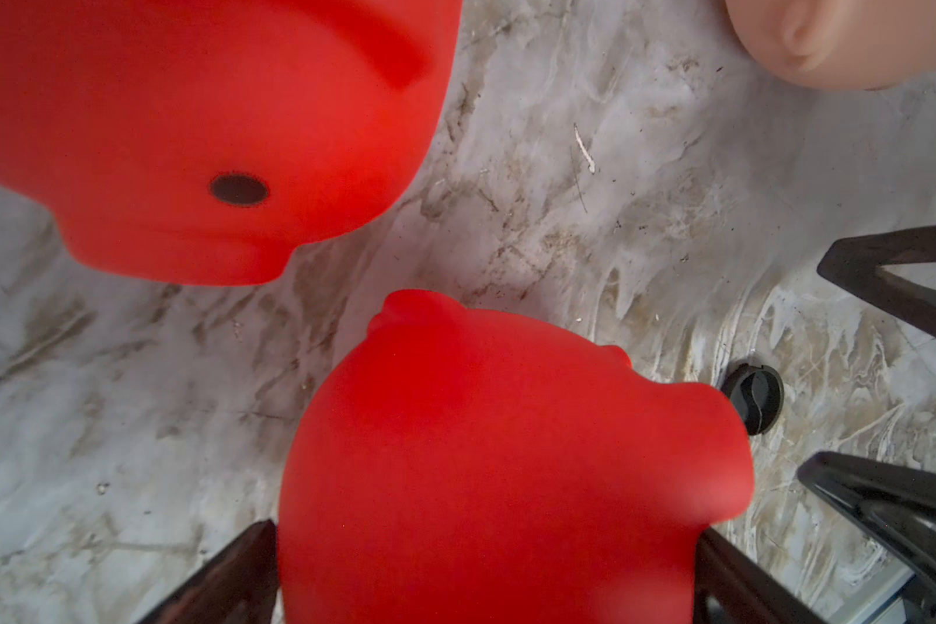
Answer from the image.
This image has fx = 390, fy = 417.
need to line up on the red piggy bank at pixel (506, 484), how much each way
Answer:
It needs 1 cm to the right and 3 cm up.
